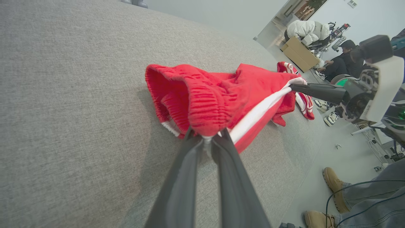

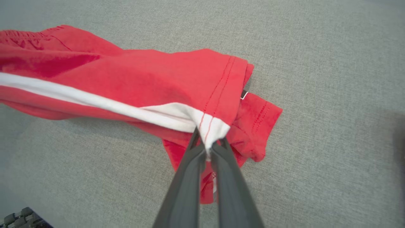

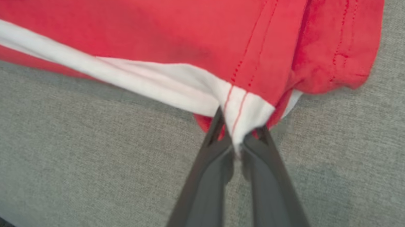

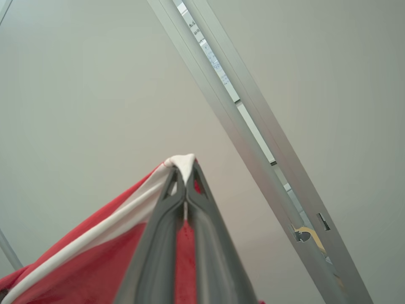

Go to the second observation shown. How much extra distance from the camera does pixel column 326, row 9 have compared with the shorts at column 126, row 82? 0.089 m.
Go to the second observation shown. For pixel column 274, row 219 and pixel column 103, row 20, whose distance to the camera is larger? Pixel column 103, row 20.
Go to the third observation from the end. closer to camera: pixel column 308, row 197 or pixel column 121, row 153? Pixel column 308, row 197.
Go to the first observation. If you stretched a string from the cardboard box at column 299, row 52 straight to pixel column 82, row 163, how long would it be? 3.033 m.
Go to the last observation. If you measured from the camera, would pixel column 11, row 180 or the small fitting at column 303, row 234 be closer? The small fitting at column 303, row 234.
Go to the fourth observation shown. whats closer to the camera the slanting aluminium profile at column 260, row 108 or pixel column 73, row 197 The slanting aluminium profile at column 260, row 108.
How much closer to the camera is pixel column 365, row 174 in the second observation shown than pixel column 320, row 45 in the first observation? 2.629 m.
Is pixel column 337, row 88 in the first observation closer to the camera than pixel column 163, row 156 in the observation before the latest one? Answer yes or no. No.
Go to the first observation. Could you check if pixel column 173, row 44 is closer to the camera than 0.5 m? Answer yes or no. Yes.
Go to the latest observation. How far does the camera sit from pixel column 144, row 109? 0.408 m.
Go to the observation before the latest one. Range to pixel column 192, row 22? 0.113 m.
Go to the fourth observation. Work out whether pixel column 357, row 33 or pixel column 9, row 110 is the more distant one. Pixel column 9, row 110.
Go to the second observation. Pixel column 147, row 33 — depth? 0.233 m.
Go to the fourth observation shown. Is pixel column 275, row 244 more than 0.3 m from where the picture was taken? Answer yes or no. Yes.
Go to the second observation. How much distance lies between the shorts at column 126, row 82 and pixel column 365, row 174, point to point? 0.239 m.
